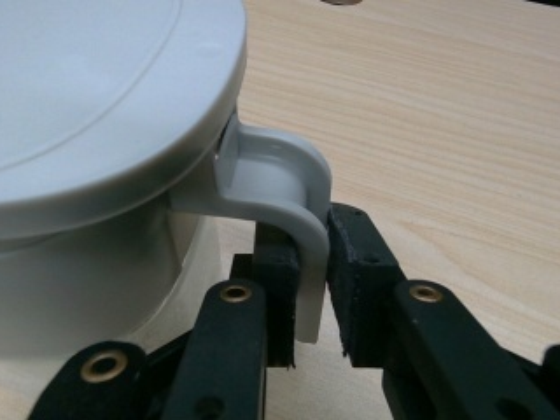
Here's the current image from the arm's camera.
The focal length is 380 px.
> In this picture, how far from the camera is the spot at column 340, row 396?
The z-distance from the camera to the spot at column 340, row 396 is 136 millimetres.
> Which sits closer to the camera, the spot at column 303, row 398 or the spot at column 543, row 18, in this frame?
The spot at column 303, row 398 and the spot at column 543, row 18 differ in depth, and the closer of them is the spot at column 303, row 398.
> How much distance separates the camera from the spot at column 536, row 223?
The camera's distance to the spot at column 536, row 223 comes out to 193 millimetres.
> depth check: the spot at column 265, row 25 vs the spot at column 440, row 86, which is farther
Of the two, the spot at column 265, row 25 and the spot at column 440, row 86, the farther is the spot at column 265, row 25.
> Let me know the depth of the spot at column 553, row 172.
In this image, the depth of the spot at column 553, row 172 is roughly 219 millimetres.
> I want to know how far the spot at column 543, row 18 is from the spot at column 440, row 86.
The spot at column 543, row 18 and the spot at column 440, row 86 are 181 millimetres apart.
> how far is the spot at column 536, row 223 from the spot at column 553, row 172 in real life
The distance separating the spot at column 553, row 172 and the spot at column 536, row 223 is roughly 47 millimetres.
